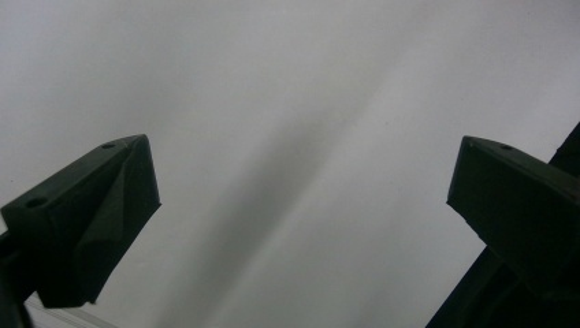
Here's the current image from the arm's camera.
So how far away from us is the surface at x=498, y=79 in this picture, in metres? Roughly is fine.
0.17 m
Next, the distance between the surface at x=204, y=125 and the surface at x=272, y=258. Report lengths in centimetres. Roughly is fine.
8 cm
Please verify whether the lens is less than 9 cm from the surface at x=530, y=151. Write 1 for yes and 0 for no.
0
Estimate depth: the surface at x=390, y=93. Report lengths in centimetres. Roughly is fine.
16 cm
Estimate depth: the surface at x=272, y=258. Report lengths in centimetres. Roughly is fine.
17 cm
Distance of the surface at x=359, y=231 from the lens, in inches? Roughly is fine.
7 in
